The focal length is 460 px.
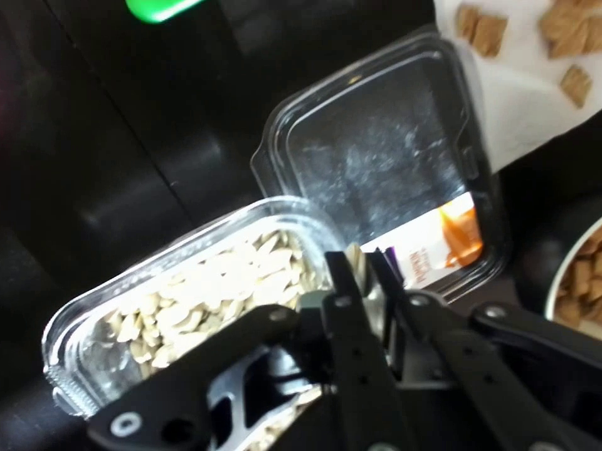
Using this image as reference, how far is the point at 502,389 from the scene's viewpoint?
0.087 m

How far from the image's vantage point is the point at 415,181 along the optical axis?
11.21 inches

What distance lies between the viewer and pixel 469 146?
28.6cm

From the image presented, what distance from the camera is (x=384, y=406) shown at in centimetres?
8.0

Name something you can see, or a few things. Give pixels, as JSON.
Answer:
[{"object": "clear lid", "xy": [372, 144]}]

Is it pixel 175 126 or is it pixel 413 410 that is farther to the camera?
pixel 175 126

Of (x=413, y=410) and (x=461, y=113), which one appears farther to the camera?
(x=461, y=113)

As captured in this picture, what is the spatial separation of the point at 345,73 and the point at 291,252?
102 millimetres

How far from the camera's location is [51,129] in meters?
0.219

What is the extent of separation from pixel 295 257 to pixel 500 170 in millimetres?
157

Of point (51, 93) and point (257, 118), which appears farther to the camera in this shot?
point (257, 118)

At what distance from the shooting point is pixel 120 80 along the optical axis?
0.220 metres

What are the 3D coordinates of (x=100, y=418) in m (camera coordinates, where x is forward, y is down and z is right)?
(0.083, 0.036, -0.037)

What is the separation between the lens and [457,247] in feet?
1.022

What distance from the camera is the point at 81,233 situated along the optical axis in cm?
24.2

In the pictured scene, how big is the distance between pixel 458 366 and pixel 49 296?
23.2 centimetres

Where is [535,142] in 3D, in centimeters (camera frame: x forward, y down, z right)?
(30.0, -5.2, 14.7)

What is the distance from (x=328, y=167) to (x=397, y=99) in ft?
0.176
